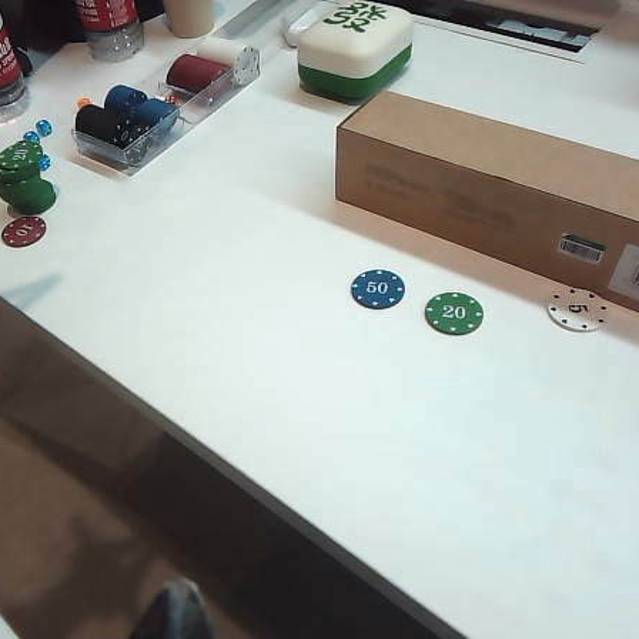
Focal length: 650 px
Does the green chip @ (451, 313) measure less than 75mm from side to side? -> yep
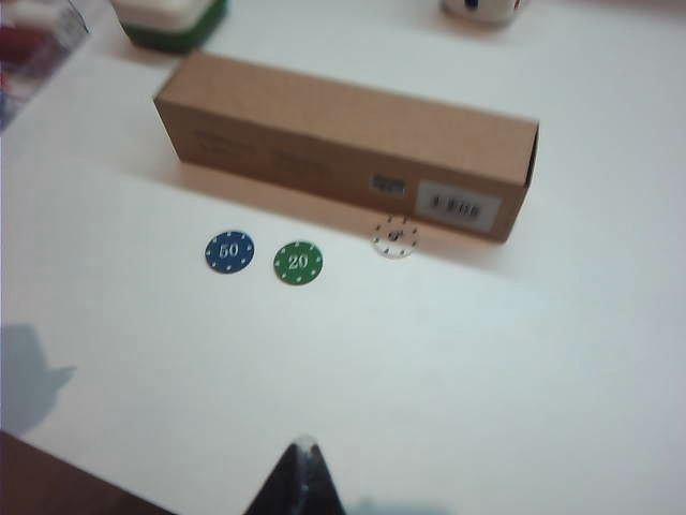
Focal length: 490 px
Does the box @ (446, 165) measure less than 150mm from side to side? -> yep
